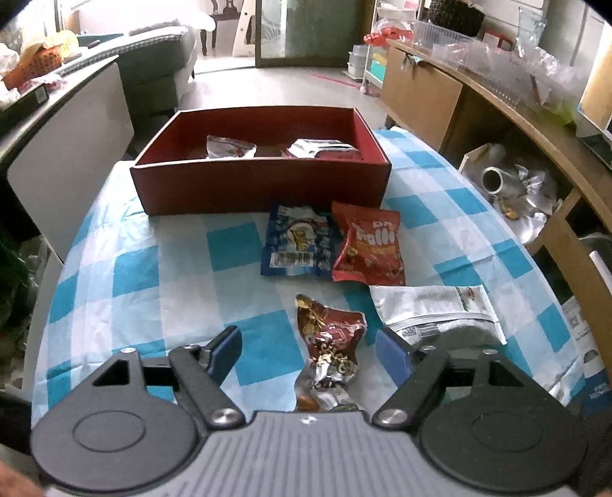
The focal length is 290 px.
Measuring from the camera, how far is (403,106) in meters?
0.795

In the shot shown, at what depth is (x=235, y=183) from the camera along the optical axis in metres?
0.281

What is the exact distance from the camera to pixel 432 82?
2.043 ft

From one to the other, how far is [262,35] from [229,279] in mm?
1957

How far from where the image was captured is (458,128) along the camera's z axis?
62.2 centimetres

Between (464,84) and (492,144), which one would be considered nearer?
(464,84)

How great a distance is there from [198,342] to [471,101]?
77.7 centimetres

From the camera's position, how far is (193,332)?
22.2cm

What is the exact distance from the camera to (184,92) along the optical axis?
125.7 centimetres

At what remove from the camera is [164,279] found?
0.251 meters

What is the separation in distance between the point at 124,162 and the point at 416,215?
0.471m

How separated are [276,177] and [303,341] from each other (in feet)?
0.535

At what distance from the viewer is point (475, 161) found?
1.843ft

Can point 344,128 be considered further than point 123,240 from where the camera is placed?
Yes

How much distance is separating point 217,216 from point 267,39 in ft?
6.151

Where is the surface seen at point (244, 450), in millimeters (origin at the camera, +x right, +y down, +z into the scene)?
(-14, 39, 50)

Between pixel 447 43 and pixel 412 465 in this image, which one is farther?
pixel 447 43

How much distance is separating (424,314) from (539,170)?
2.173 feet

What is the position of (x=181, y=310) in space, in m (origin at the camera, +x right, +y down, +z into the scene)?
(-0.114, 0.039, 0.234)

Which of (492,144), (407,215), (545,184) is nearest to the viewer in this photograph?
(407,215)

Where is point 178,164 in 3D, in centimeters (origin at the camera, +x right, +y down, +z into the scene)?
(-13.4, -10.3, 25.6)

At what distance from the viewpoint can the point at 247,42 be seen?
1.704 m

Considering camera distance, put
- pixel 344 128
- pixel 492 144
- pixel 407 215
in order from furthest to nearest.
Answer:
pixel 492 144
pixel 344 128
pixel 407 215
